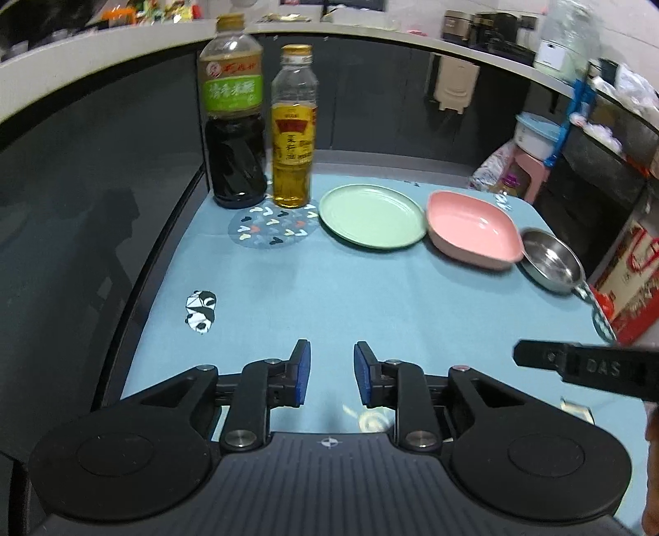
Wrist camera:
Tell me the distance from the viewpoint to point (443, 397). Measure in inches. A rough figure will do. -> Close to 4 in.
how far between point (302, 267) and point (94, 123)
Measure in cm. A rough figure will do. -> ~33 cm
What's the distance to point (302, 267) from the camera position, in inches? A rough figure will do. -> About 14 in from the camera.
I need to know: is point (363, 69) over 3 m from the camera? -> no
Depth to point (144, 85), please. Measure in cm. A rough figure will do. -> 36 cm.
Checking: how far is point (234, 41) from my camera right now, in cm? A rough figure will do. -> That's 27 cm.
